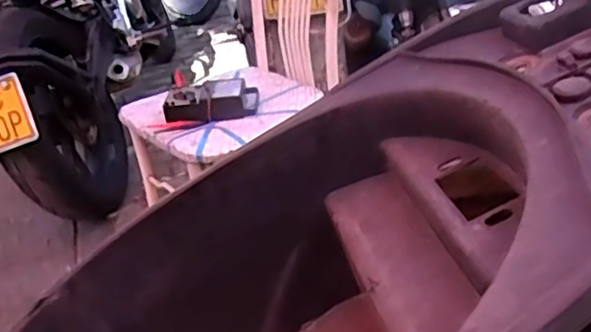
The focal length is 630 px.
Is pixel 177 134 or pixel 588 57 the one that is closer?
pixel 588 57

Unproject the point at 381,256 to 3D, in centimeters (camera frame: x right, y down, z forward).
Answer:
(5.3, 5.6, 38.7)

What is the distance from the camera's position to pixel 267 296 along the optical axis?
52.5 cm

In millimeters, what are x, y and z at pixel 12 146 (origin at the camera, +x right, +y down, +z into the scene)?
(-673, -47, 1489)

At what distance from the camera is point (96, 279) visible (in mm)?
487

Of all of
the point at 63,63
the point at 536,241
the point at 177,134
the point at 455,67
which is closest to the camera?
the point at 536,241

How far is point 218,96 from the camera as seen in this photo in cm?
131.1

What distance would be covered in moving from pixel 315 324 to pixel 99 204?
1.424 metres

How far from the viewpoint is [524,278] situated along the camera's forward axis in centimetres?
23.7

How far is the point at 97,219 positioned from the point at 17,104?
0.471 m

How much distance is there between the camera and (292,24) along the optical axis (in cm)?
149.3

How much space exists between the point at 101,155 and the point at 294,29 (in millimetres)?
809

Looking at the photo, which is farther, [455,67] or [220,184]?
[220,184]

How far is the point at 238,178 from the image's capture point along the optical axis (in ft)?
1.543

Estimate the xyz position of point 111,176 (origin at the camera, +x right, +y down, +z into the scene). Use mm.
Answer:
(-573, 33, 1950)

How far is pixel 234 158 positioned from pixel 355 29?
1633 mm

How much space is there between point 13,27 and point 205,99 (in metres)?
0.655

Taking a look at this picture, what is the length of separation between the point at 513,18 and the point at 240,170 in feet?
0.707

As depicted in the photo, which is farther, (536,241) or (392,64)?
(392,64)

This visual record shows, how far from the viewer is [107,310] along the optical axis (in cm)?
49.8

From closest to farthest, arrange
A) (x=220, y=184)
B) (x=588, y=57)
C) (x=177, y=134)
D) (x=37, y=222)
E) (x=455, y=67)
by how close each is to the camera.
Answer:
1. (x=588, y=57)
2. (x=455, y=67)
3. (x=220, y=184)
4. (x=177, y=134)
5. (x=37, y=222)

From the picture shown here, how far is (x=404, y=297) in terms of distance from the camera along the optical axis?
348 mm

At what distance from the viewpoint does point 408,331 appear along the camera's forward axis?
33.2 cm
